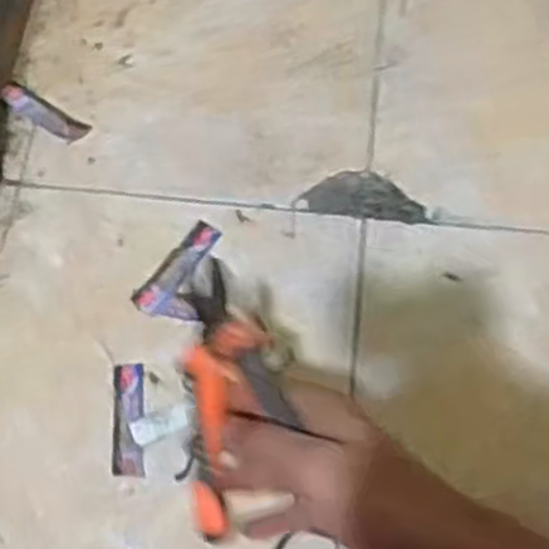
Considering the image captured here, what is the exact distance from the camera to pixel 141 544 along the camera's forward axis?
0.679 m

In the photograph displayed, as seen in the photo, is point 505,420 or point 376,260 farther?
point 376,260

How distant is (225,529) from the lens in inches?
19.27

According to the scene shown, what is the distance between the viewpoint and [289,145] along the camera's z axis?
858mm

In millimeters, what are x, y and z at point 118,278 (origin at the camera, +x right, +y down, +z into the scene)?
(-134, 3, 779)

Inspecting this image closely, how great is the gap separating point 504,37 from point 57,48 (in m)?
0.438

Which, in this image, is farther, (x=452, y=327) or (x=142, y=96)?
(x=142, y=96)

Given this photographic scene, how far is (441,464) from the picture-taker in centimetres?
69.6

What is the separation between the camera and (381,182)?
2.739ft

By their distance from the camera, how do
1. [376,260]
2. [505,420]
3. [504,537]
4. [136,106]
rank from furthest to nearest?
[136,106], [376,260], [505,420], [504,537]

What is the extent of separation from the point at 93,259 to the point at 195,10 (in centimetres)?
30.0

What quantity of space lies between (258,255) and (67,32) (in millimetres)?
312

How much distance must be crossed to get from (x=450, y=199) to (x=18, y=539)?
47.1 cm

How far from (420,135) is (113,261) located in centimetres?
30.7

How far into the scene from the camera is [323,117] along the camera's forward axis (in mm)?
868

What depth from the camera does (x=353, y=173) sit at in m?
0.838

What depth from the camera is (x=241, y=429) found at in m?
0.437

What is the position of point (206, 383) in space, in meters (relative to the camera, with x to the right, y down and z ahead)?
(-0.036, 0.059, 0.484)

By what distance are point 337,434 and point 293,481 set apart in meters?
0.032

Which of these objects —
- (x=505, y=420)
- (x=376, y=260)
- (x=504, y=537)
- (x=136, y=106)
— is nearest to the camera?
(x=504, y=537)

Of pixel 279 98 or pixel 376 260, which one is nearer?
pixel 376 260

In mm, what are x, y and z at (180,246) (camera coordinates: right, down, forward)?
(-83, -24, 797)

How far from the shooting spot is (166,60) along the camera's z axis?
898mm
